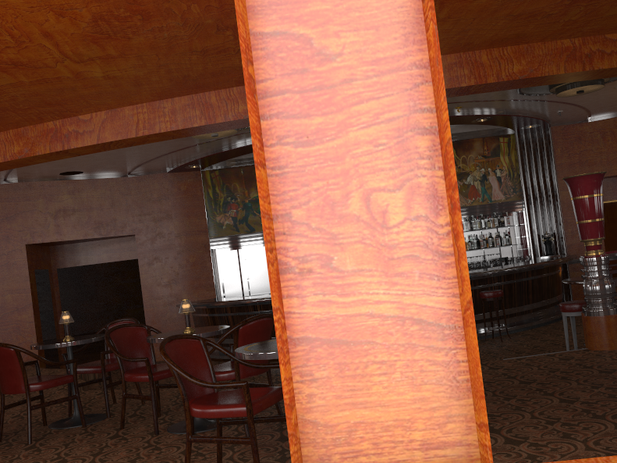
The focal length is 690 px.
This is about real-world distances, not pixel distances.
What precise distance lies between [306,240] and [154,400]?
3.83 m

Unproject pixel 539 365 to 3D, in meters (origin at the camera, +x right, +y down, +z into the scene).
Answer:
(2.01, 1.16, 6.05)

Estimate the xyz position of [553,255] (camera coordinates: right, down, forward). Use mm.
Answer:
(4661, 465, 13317)

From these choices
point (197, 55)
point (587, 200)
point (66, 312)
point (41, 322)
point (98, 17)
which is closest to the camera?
point (98, 17)

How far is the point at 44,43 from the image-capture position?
3.06 m

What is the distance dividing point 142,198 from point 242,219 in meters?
1.97

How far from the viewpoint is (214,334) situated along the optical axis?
16.6 ft

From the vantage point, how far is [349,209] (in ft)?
5.45

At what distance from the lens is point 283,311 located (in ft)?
5.44

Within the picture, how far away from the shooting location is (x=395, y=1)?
65.7 inches

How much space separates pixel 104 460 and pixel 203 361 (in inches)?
45.4

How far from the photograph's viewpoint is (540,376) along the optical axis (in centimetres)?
555

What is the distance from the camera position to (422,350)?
5.37 ft

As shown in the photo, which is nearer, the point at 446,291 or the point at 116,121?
the point at 446,291

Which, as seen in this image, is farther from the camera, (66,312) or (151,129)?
(66,312)

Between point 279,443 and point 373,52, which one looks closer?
point 373,52

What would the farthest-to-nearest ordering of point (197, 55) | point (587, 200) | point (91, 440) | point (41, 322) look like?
point (41, 322), point (587, 200), point (91, 440), point (197, 55)

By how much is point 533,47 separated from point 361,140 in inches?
113

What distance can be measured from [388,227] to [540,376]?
4399 mm

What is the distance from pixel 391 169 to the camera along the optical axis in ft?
5.44

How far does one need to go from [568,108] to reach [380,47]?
455 inches

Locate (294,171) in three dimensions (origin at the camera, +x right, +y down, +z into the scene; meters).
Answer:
(-0.03, -0.14, 1.68)

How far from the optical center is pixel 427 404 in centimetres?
163
